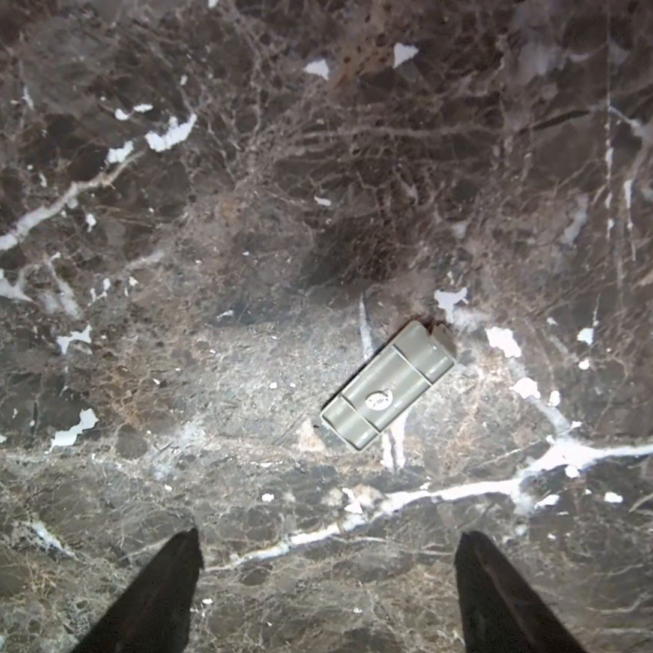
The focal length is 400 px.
is it lined up with the small grey battery cover at [413, 361] within 2 inches or not
True or false?

true

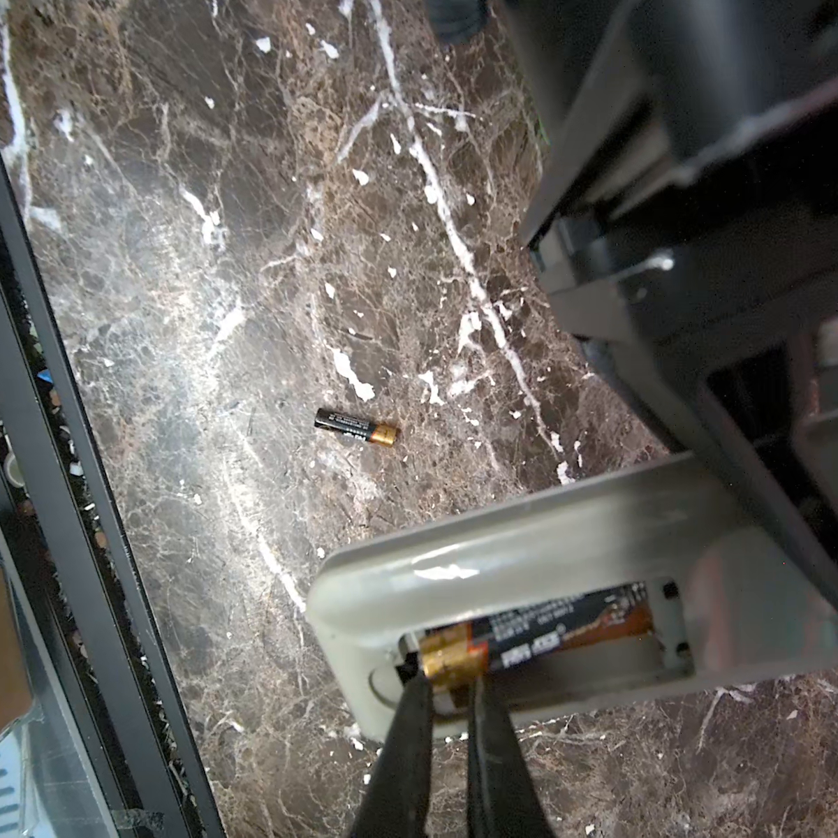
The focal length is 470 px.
is it lined up with the battery at [486, 644] within 1 inch or not
True or false?

true

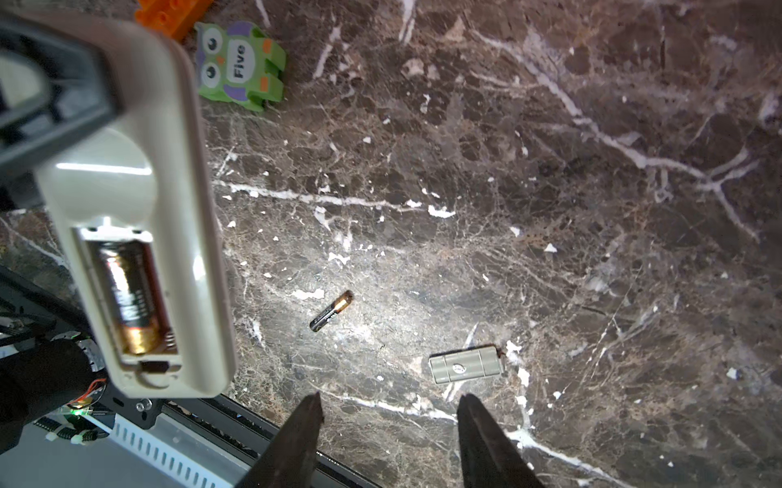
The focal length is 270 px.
is it lined up with the battery at [126, 260] within 1.8 inches or not
True or false?

false

